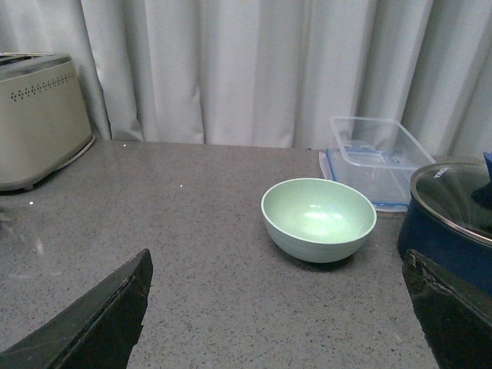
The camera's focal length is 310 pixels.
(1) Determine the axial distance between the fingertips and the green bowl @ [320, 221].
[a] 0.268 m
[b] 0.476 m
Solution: a
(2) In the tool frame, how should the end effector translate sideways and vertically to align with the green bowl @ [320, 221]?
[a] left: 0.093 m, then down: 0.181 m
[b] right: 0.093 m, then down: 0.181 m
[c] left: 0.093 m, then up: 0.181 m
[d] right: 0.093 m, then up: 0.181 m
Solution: b
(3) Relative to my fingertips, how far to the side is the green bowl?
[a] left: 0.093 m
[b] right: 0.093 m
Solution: b
